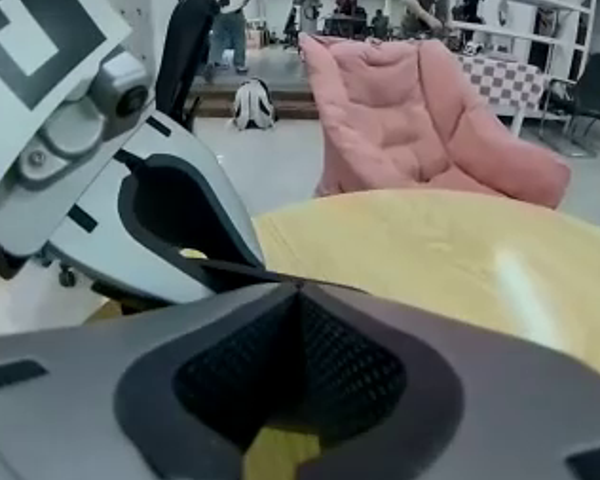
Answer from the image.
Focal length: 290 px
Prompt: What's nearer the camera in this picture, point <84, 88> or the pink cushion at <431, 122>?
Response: point <84, 88>

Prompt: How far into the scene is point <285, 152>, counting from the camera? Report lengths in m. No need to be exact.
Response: 2.13 m

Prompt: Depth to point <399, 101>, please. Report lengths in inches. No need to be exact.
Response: 35 in

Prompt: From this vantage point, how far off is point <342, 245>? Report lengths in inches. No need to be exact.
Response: 10 in

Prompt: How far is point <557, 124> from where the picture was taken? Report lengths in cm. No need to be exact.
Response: 256 cm

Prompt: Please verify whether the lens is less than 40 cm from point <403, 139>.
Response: no

